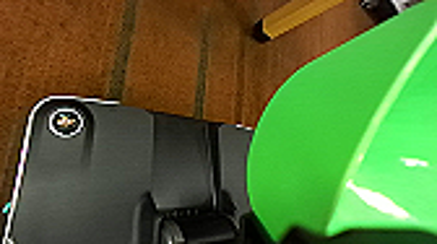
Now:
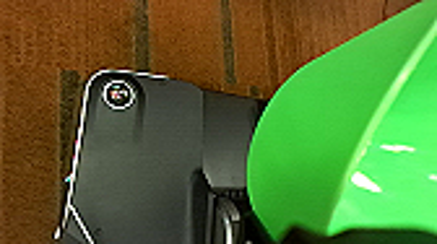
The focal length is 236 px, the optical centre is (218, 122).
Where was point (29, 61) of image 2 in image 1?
[11, 65]
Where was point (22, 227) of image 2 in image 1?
out of view
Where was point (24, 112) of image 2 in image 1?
out of view
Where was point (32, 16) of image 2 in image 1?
[29, 26]
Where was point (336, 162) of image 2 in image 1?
on the gripper
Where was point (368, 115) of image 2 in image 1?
on the gripper
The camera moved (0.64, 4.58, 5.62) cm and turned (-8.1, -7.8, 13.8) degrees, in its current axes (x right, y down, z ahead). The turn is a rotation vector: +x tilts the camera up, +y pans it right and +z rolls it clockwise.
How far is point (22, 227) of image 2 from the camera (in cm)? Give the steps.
In image 1: out of view, so can't triangulate
Depth by eye: about 57.4 cm
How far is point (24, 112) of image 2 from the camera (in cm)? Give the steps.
In image 1: out of view, so can't triangulate
Depth by eye: about 60.6 cm
